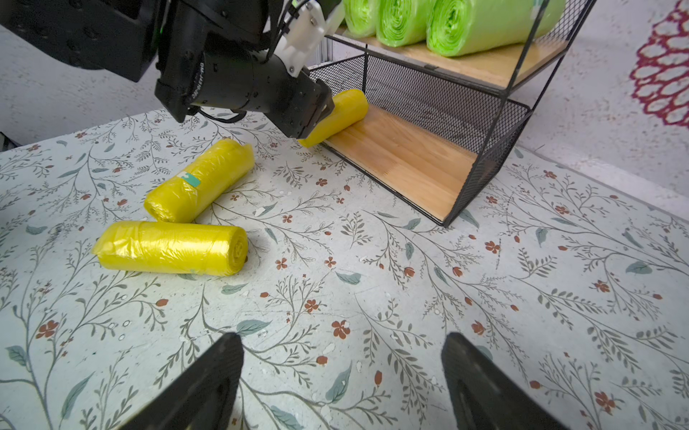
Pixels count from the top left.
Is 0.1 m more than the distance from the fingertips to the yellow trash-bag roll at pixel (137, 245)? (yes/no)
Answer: no
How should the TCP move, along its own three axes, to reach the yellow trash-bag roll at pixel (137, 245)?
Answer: left: 0.200 m, down: 0.045 m, forward: 0.130 m
